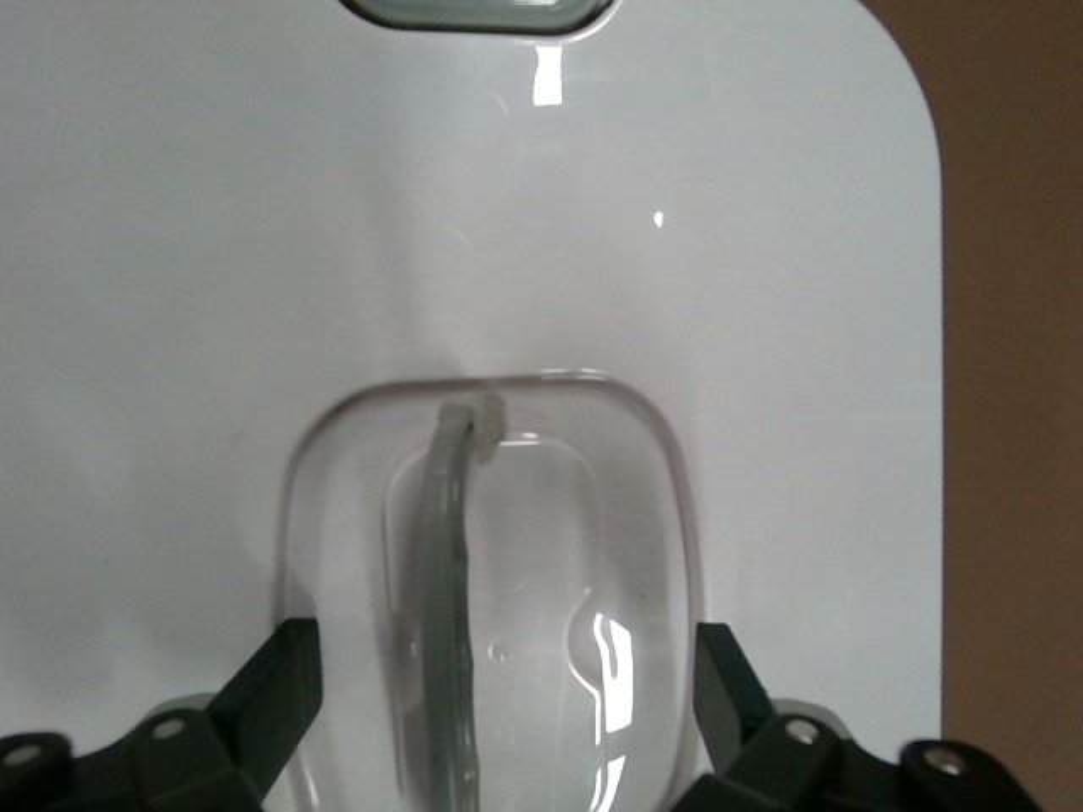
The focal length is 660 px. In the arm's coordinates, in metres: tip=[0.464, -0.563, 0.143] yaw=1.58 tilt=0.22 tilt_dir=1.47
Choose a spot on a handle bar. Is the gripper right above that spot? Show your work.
Handle bar: at (445, 577)
Where the gripper would land: (505, 661)
Offset right in the image ≈ -0.014 m
Offset up in the image ≈ 0.025 m
Image right, in the arm's axes = (cos(yaw), sin(yaw)) = (cos(1.58), sin(1.58)) = (-0.009, 1.000)
Image up, in the arm's axes = (-sin(yaw), cos(yaw)) = (-1.000, -0.009)
Move = offset right × image right + offset up × image up = -0.014 × (-0.009, 1.000) + 0.025 × (-1.000, -0.009) = (-0.025, -0.014) m
Goal = tip + move = (0.464, -0.563) + (-0.025, -0.014) = (0.439, -0.577) m
Distance to move = √((-0.025)² + (-0.014)²) = 0.029 m
Lined up (within 0.02 m)? 0.029 ≥ 0.02, so no
